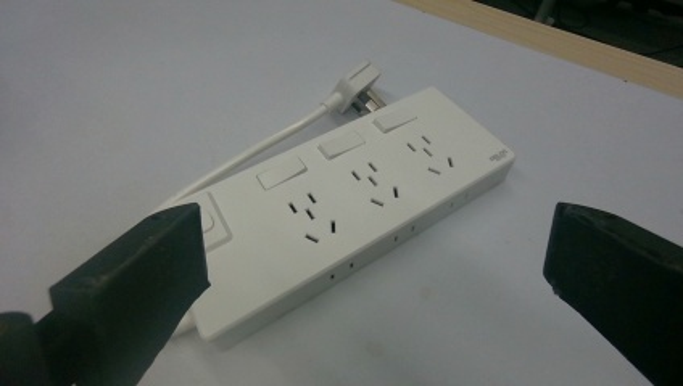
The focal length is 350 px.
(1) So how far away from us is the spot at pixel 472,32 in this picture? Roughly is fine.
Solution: approximately 351 millimetres
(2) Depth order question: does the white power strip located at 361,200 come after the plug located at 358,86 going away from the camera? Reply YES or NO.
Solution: NO
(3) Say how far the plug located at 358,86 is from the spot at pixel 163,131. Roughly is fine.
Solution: approximately 156 millimetres
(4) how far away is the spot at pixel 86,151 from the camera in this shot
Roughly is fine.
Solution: approximately 262 millimetres
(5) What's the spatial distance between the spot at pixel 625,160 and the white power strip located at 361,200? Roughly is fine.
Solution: approximately 205 millimetres
